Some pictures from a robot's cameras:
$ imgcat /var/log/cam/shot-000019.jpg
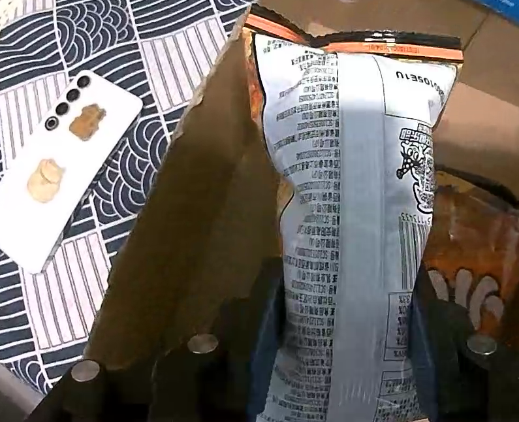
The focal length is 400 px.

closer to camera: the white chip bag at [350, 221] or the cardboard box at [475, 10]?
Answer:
The white chip bag.
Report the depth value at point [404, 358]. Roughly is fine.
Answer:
~96 mm.
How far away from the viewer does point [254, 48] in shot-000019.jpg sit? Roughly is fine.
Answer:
~118 mm.
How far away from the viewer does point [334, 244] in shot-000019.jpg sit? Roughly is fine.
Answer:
~96 mm.
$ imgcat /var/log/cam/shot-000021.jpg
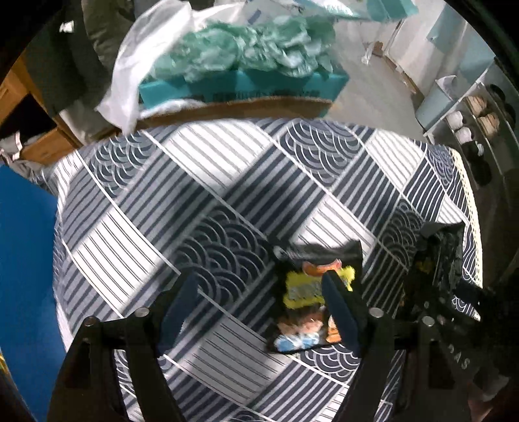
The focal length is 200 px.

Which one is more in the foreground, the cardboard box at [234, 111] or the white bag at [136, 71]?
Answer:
The white bag.
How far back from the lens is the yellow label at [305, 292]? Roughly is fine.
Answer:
~139 mm.
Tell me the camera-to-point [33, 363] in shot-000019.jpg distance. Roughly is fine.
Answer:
~240 mm.
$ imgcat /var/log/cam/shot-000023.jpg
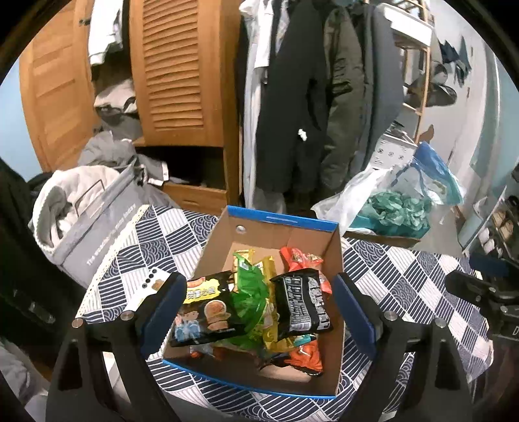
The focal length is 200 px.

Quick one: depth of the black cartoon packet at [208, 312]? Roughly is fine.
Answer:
~199 mm.
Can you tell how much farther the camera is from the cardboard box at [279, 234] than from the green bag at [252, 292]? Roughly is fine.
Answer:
~165 mm.
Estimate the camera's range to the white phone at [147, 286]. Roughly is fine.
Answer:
~371 mm.
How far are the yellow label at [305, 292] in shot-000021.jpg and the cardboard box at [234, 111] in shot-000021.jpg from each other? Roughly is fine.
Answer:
~289 mm.
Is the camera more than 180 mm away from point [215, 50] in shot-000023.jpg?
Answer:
Yes.
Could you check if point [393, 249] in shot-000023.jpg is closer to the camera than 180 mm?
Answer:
No.
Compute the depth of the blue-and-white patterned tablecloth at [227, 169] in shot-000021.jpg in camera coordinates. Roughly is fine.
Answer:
~175 mm.
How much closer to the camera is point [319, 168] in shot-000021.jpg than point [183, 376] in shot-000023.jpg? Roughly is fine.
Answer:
56 mm.
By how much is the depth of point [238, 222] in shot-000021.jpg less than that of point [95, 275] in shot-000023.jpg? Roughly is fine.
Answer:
182 mm.
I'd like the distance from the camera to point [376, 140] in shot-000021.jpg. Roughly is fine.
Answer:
~187 mm.
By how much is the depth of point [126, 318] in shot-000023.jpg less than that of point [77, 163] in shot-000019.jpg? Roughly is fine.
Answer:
219 mm.
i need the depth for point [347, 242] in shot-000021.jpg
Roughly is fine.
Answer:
~178 mm.
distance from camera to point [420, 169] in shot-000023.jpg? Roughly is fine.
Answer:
~436 mm.
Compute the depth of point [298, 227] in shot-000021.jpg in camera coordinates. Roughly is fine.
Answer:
~176 mm.
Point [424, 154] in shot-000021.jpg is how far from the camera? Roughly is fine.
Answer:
~187 mm.
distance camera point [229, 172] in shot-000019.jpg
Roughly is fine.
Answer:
~254 mm.
